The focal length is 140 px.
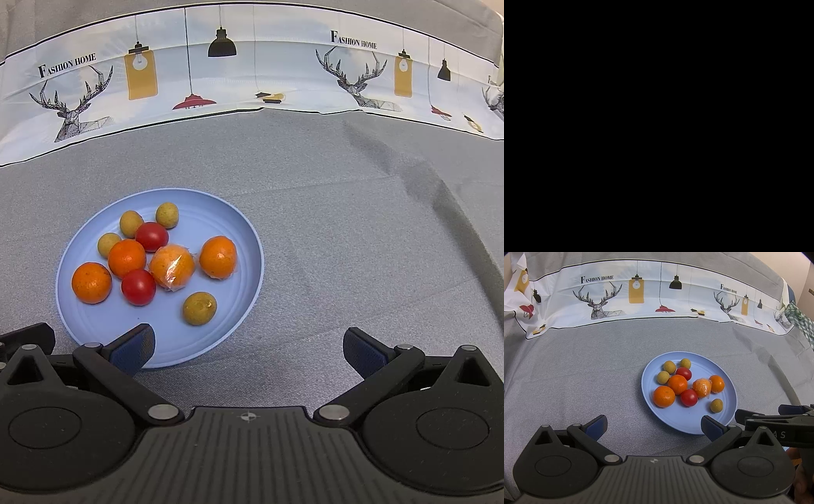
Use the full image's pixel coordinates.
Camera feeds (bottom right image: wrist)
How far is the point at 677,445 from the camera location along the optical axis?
22.1 centimetres

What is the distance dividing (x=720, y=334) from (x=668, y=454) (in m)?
0.445

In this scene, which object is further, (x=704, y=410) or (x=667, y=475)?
(x=704, y=410)

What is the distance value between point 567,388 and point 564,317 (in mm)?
332

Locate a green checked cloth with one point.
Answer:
(800, 322)

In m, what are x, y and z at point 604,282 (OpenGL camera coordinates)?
(-0.200, 0.386, -0.433)

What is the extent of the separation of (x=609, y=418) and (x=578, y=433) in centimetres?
16.1

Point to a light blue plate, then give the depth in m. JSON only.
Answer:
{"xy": [726, 416], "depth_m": 0.248}

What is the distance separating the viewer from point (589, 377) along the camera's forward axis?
0.283 metres

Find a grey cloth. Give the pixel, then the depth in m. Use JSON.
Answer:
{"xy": [582, 372], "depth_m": 0.288}

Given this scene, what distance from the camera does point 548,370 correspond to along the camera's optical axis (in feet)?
0.898

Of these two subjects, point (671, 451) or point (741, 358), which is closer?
point (671, 451)

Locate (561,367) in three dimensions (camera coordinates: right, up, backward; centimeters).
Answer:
(-22.0, 3.4, -28.6)

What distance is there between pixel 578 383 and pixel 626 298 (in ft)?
1.360

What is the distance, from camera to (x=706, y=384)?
0.867 ft

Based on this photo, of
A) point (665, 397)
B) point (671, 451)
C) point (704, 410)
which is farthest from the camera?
point (704, 410)

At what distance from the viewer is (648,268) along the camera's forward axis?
44.4 cm

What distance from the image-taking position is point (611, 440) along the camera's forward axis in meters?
0.212

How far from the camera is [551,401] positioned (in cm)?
23.0

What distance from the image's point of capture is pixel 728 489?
3.8 cm
